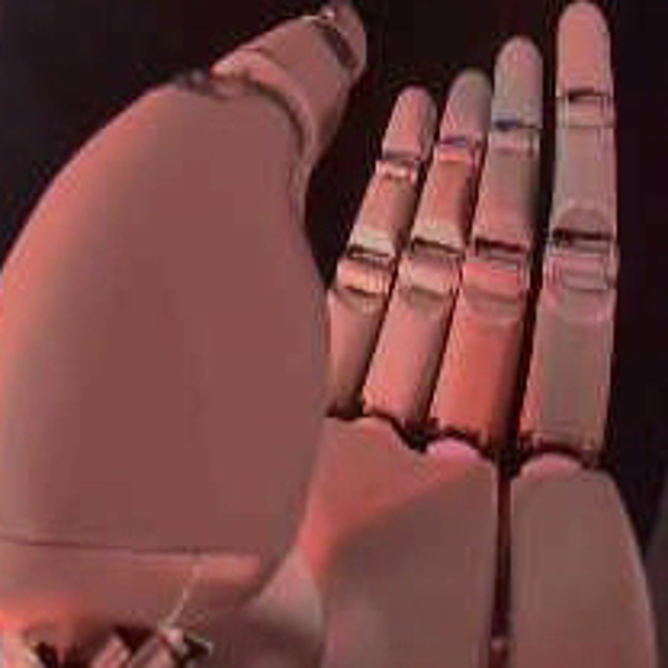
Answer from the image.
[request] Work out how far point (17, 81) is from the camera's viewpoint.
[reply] 24.7 inches.
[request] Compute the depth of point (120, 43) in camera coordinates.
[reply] 22.9 inches.
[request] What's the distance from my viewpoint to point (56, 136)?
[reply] 24.3 inches.
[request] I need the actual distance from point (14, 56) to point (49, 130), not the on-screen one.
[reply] 8.5 inches.
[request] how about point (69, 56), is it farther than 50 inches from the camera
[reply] No.
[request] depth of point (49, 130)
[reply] 24.0 inches.
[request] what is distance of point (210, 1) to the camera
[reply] 22.3 inches.
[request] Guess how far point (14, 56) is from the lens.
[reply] 24.9 inches.
